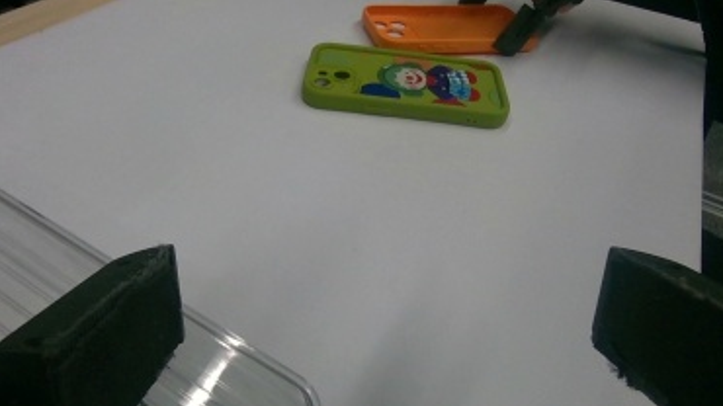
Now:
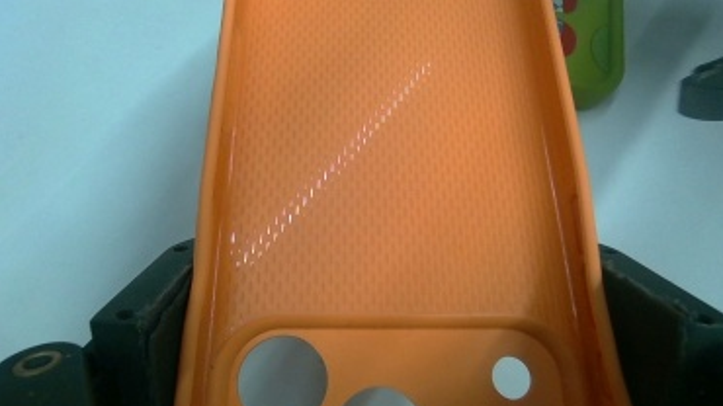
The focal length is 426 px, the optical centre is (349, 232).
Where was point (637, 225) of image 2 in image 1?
[540, 187]
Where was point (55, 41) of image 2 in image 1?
[181, 112]
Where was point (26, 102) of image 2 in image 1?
[164, 138]
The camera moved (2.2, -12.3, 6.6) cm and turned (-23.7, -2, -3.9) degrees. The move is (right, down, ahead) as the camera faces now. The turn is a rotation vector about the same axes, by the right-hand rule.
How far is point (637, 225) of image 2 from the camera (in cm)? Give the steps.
Same point in image 1: (540, 187)
Lens distortion: small
Without the rotation = (540, 187) rotated by (23.7, 2, 3.9) degrees = (596, 3)
Disparity in y = 3 - 225 = -222 px
Pixels from centre = 3 - 232 = -229 px
Depth = (focal length × move down - pixels from centre × move ahead) / disparity = (426 × (-12.3) - (-229) × 6.6) / (-222) = (-5239.8 - (-1511.4)) / (-222) = -3728.4 / (-222) = 16.8 cm
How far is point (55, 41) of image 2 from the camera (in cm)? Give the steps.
Same point in image 1: (181, 112)
Lens distortion: small
Without the rotation = (181, 112) rotated by (23.7, 2, 3.9) degrees = (176, -129)
Disparity in y = -129 - 41 = -170 px
Pixels from centre = -129 - 232 = -361 px
Depth = (focal length × move down - pixels from centre × move ahead) / disparity = (426 × (-12.3) - (-361) × 6.6) / (-170) = (-5239.8 - (-2382.6)) / (-170) = -2857.2 / (-170) = 16.8 cm
